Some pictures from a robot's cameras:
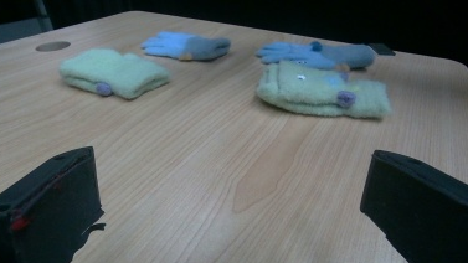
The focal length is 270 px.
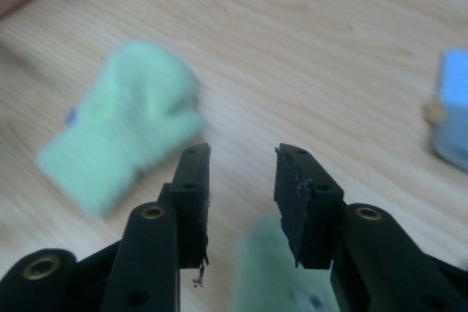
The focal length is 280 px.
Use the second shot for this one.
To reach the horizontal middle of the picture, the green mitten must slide right.
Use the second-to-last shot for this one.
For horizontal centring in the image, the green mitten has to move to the left.
